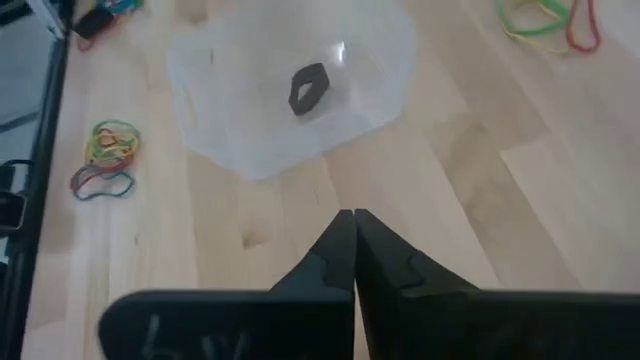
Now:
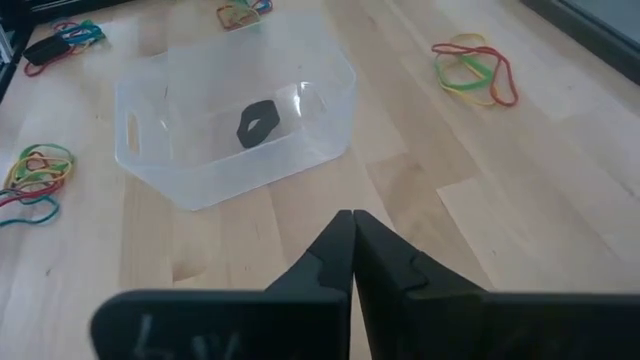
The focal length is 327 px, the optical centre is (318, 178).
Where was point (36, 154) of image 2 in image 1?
[105, 131]
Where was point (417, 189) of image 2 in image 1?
[478, 152]
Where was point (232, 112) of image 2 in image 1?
[281, 75]
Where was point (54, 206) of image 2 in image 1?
[129, 180]
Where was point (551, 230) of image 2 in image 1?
[630, 194]
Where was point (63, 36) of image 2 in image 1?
[106, 5]
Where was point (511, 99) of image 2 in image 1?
[591, 43]
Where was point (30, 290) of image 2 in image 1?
[125, 255]
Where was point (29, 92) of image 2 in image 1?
[85, 68]
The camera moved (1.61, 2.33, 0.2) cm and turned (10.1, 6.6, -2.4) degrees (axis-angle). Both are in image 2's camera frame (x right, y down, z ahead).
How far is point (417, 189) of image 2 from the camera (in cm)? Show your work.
In image 1: (478, 152)
Lens distortion: small
Corrected for the turn = (478, 152) rotated by (-10.1, -6.6, 2.4) degrees = (434, 215)
Disparity in y = 215 - 189 = 26 px
Pixels from centre = 215 - 178 = 37 px
Depth = (focal length * move down - pixels from centre * move ahead) / disparity = (327 * 2.33 - 37 * 0.2) / 26 = (761.91 - 7.4) / 26 = 754.51 / 26 = 29.0 cm
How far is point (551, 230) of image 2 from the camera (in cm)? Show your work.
In image 1: (630, 194)
Lens distortion: small
Corrected for the turn = (630, 194) rotated by (-10.1, -6.6, 2.4) degrees = (570, 260)
Disparity in y = 260 - 230 = 30 px
Pixels from centre = 260 - 178 = 82 px
Depth = (focal length * move down - pixels from centre * move ahead) / disparity = (327 * 2.33 - 82 * 0.2) / 30 = (761.91 - 16.4) / 30 = 745.51 / 30 = 24.9 cm
